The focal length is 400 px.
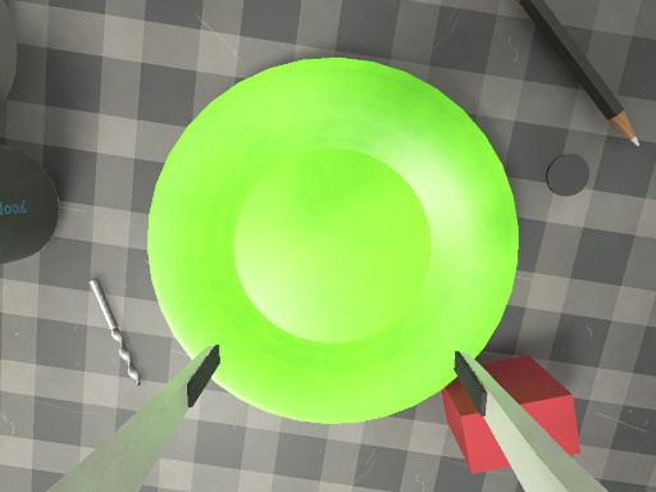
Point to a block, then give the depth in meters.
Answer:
(529, 393), 0.206 meters

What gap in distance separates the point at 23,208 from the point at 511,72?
0.263m

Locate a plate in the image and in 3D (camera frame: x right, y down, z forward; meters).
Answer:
(333, 240), at (0.003, -0.003, 0.229)

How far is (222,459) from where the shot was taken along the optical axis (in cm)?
25.7

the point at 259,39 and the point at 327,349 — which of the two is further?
the point at 327,349

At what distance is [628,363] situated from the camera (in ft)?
0.796

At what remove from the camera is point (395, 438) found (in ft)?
0.829

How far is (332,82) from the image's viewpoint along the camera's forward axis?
0.204 metres

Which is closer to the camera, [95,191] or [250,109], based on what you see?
[250,109]

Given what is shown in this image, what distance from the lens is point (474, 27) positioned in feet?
0.700

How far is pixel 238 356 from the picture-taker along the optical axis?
23.1cm

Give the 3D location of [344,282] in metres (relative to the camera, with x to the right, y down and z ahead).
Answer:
(0.009, 0.021, 0.233)

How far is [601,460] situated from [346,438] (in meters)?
0.161

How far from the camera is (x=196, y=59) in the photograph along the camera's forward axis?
8.58 inches

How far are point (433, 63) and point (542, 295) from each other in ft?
0.481

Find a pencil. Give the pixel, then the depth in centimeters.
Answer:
(578, 65), 20.8 centimeters

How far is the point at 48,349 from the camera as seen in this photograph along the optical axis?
246 millimetres

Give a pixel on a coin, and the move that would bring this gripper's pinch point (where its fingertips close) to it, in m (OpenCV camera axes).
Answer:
(568, 174), offset (0.130, -0.081, 0.072)

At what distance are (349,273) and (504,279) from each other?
3.32 inches

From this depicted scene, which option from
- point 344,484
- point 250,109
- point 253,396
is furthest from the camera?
point 344,484

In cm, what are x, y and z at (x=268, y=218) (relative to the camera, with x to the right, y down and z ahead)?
(-3.4, -1.6, 22.7)
